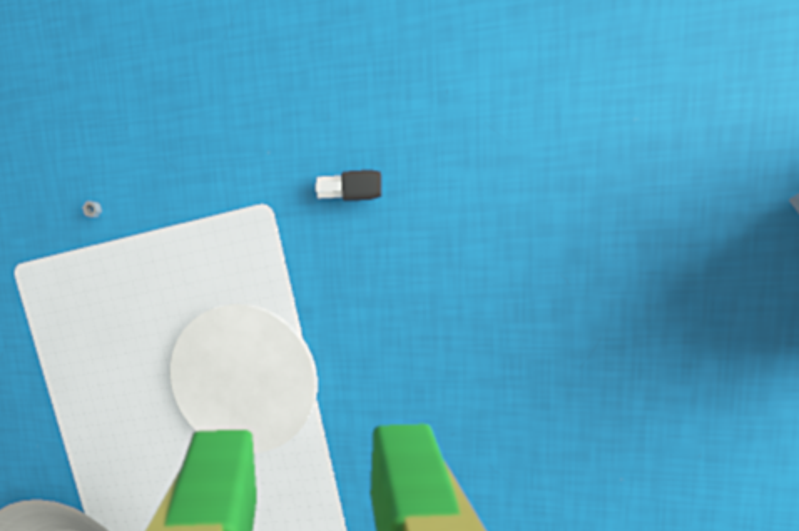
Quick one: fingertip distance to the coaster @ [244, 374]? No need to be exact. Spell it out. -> twenty-four centimetres
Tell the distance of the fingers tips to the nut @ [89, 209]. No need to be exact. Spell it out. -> thirty-one centimetres
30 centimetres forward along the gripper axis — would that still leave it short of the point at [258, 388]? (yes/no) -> no
